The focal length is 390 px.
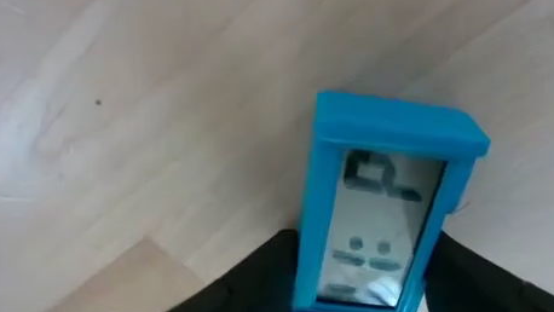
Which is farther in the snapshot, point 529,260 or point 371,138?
point 529,260

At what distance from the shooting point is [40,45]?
90 mm

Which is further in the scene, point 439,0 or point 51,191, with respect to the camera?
point 51,191

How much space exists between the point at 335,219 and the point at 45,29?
73mm

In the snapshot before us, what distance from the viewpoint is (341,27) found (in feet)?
0.256

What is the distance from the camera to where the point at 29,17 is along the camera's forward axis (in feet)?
0.287

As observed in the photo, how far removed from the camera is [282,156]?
0.307 ft

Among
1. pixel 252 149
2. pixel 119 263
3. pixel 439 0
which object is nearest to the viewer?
pixel 439 0

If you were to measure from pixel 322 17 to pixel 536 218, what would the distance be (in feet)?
0.235

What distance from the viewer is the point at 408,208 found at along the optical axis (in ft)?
0.273

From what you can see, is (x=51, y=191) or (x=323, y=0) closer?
(x=323, y=0)

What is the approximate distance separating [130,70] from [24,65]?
0.93 inches

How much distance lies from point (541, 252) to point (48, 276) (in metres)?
0.143

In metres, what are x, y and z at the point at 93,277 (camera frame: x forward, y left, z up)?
(0.123, 0.055, -0.037)

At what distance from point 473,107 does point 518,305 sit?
42 millimetres

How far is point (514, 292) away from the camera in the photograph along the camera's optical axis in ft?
0.209

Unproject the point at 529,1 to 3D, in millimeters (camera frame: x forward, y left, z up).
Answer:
(70, -47, 29)

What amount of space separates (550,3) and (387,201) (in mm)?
49

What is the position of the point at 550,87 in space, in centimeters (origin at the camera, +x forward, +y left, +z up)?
(7.6, -5.7, 1.4)

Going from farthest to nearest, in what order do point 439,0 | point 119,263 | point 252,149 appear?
1. point 119,263
2. point 252,149
3. point 439,0

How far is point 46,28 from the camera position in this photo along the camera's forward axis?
8.8 cm

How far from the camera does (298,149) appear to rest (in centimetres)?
9.2

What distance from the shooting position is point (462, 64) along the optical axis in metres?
0.077
